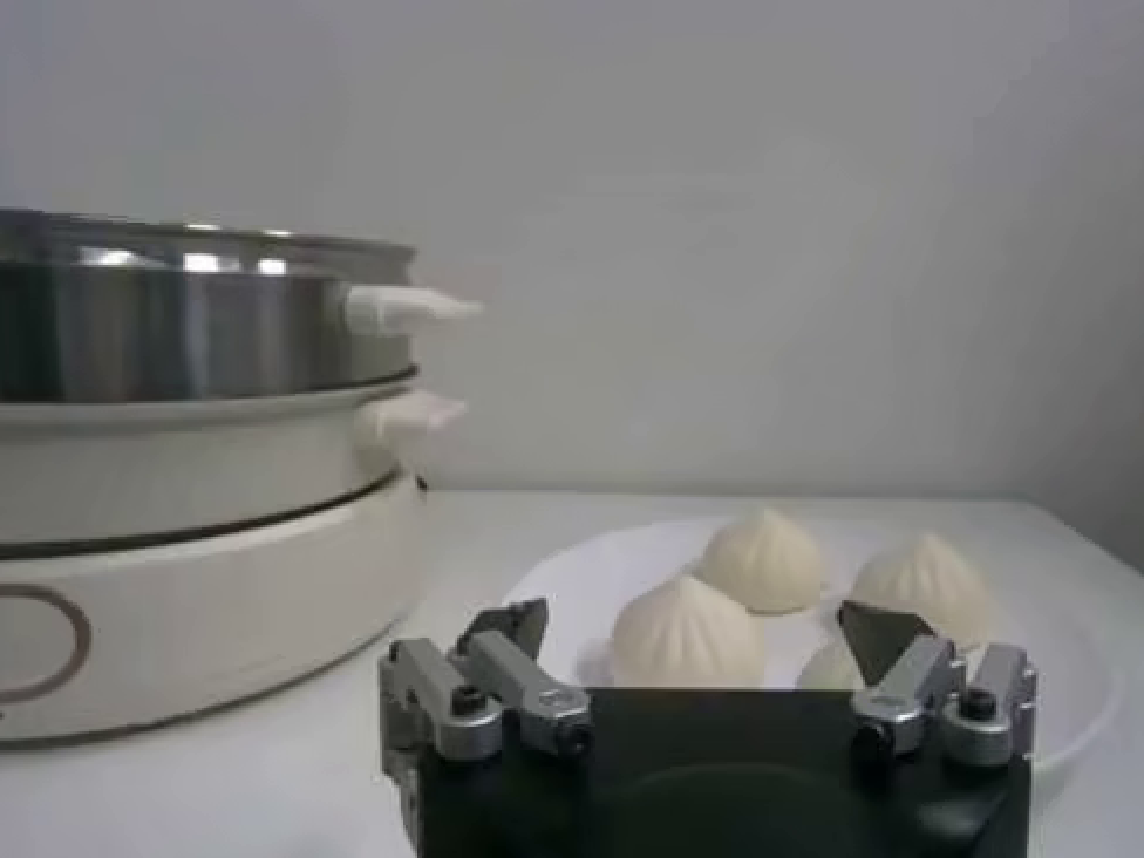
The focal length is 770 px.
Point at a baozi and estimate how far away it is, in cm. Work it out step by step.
Pixel: (802, 598)
Endpoints: (718, 532), (821, 597)
Span in the image = √((821 − 718)² + (597 − 532)²) = 122 px
Physical span ≈ 7.3 cm
Depth = focal length × physical span / span in the image = 770 × 7.3 / 122 = 46.1 cm
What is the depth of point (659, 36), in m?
0.63
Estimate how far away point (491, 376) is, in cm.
69.8
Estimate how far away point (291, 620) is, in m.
0.36
